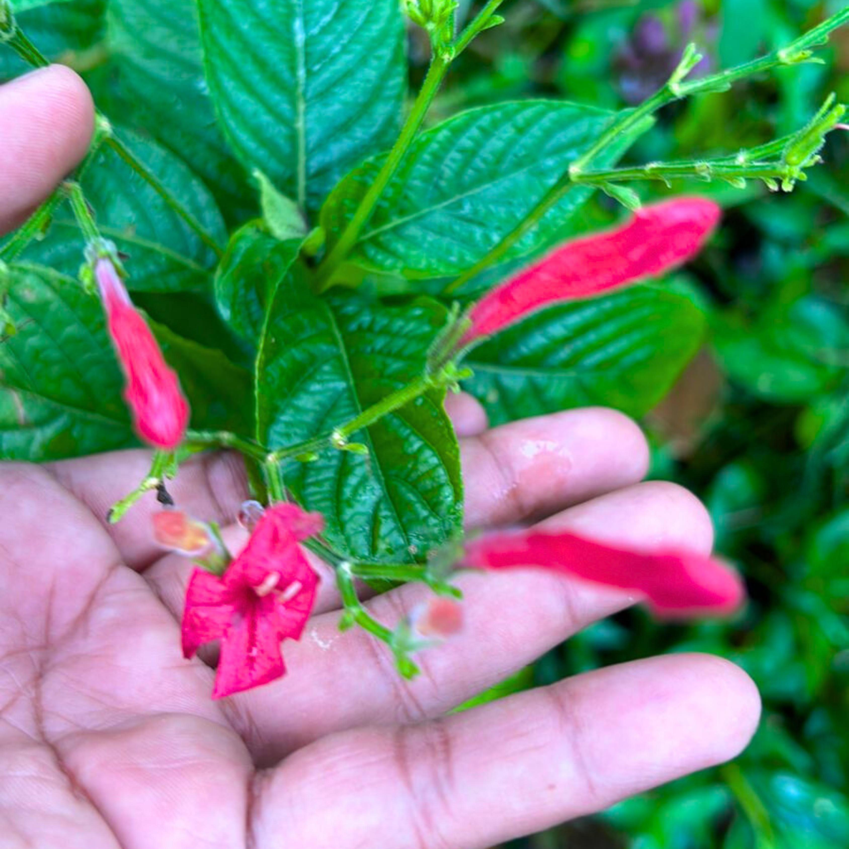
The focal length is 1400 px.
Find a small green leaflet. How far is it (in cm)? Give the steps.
Pixel: (469, 187)
Edge pixels: (331, 248), (642, 128)
Size in pixels = √((642 − 331)² + (248 − 128)²) = 333 px
Physical size ≈ 5.1 cm
Depth = focal length × physical size / size in pixels = 1400 × 5.1 / 333 = 21.4 cm
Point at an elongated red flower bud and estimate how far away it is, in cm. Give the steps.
Pixel: (619, 570)
Edge pixels: (469, 544), (744, 595)
Size in pixels = √((744 − 469)² + (595 − 544)²) = 280 px
Physical size ≈ 3.5 cm
Depth = focal length × physical size / size in pixels = 1400 × 3.5 / 280 = 17.5 cm
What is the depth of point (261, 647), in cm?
19.2
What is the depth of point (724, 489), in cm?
30.5
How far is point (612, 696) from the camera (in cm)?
20.4
